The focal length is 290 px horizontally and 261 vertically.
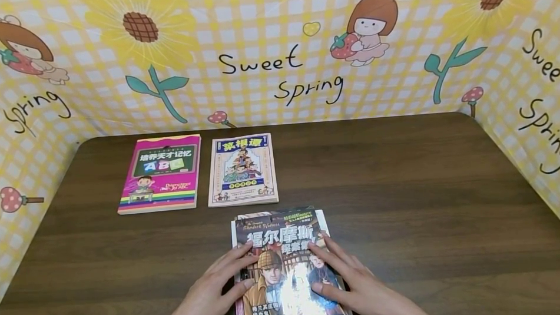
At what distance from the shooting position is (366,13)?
1.776 ft

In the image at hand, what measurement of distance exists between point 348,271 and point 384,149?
36.7 centimetres

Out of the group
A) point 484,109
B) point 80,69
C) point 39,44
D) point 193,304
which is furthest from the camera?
point 484,109

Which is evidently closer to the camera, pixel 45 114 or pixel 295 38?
pixel 295 38

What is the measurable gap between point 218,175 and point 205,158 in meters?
0.070

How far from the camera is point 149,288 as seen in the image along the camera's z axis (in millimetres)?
464

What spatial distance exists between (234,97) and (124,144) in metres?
0.324

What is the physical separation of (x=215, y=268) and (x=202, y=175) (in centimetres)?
27.0

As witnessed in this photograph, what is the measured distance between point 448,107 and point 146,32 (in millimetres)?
722

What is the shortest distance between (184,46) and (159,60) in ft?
0.221

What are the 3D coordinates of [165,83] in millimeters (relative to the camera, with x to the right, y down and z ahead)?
(-241, -172, 602)

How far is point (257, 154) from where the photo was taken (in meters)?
0.657

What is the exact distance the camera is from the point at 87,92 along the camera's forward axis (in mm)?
588

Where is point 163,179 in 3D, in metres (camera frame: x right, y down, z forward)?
(-0.254, 0.053, 0.610)

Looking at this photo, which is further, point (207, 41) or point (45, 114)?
point (45, 114)

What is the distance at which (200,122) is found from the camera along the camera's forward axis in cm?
72.0

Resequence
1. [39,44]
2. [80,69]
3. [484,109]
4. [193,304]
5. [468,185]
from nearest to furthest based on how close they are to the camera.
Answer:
[193,304]
[39,44]
[80,69]
[468,185]
[484,109]

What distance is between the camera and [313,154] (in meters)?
0.683

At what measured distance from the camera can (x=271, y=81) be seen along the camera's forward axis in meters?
0.617

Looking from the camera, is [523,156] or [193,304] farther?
[523,156]

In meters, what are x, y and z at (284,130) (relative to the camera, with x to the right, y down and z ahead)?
(0.012, -0.078, 0.748)

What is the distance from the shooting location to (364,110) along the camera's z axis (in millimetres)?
741

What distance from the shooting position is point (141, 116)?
0.668m
